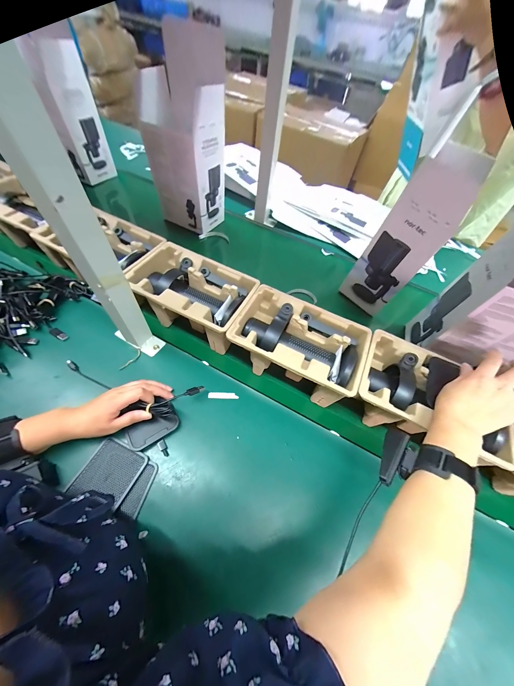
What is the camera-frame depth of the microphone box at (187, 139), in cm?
61.1
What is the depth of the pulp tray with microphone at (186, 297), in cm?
48.2
